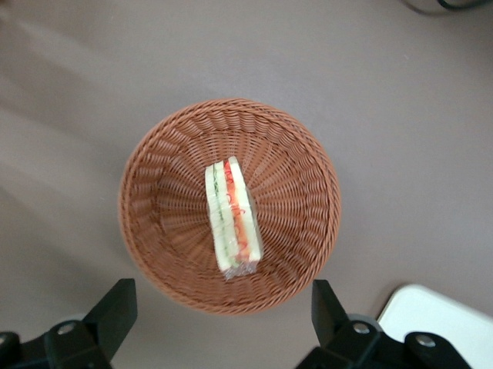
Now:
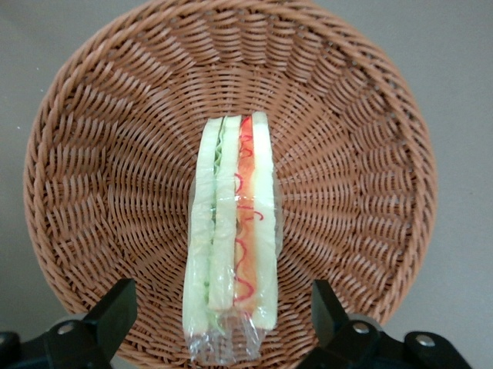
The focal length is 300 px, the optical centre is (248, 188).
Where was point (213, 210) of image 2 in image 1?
[220, 214]
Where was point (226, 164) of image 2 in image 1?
[221, 190]
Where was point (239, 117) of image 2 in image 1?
[222, 161]
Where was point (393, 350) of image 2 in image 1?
on the gripper
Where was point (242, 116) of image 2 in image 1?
[223, 160]
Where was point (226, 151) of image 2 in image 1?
[219, 182]
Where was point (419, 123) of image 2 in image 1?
[314, 142]
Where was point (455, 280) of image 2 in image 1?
[378, 219]
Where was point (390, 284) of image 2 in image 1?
[326, 230]
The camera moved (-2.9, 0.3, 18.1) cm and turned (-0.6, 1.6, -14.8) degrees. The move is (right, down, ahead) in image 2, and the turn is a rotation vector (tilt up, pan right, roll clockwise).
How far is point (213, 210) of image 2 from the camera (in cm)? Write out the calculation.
In image 1: (220, 214)
Lens distortion: small
With the camera's turn undone = (220, 214) rotated by (0.6, -1.6, 14.8) degrees = (206, 202)
Disparity in y = 202 - 210 = -8 px, too small to triangulate
Depth ≈ 17.2 cm
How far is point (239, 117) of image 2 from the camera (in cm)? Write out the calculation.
In image 1: (222, 161)
Lens distortion: small
With the camera's turn undone = (222, 161) rotated by (0.6, -1.6, 14.8) degrees = (222, 151)
Disparity in y = 151 - 117 = 34 px
Pixels from centre = 151 - 188 = -37 px
Depth = (focal length · move down - pixels from centre · move ahead) / disparity = (300 · 0.3 - (-37) · 18.1) / 34 = (90 - (-669.7)) / 34 = 759.7 / 34 = 22.3 cm
